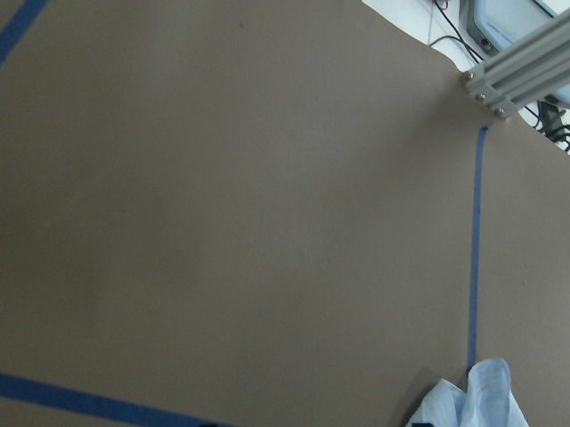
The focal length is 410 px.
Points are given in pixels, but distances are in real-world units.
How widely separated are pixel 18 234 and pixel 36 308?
0.039 metres

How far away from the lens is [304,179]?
314 mm

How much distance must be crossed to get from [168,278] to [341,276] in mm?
126

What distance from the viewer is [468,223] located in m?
0.395

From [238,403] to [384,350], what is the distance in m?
0.118

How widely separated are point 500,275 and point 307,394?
0.788 ft

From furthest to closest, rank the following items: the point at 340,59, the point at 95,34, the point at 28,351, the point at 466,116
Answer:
the point at 466,116
the point at 340,59
the point at 95,34
the point at 28,351

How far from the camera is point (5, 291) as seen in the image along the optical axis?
203 mm

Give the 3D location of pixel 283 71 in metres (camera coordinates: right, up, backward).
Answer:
(-0.001, 0.117, -0.335)

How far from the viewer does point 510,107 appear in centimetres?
45.5

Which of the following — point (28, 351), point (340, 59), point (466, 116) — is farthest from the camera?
point (466, 116)

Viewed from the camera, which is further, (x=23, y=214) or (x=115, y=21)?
(x=115, y=21)

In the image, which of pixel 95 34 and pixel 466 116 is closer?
pixel 95 34

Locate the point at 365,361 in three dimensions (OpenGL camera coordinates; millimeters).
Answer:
(57, -104, -294)

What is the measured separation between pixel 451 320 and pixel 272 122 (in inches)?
8.71

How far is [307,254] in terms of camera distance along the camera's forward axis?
296 mm

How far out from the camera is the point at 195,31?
11.92 inches

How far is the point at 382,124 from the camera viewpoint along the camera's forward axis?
0.375 meters

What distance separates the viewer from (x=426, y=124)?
0.407 meters

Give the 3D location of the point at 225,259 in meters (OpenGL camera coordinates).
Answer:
(-0.038, -0.028, -0.264)

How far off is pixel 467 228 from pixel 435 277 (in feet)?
0.233

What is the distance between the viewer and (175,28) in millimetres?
295

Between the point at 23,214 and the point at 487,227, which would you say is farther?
the point at 487,227
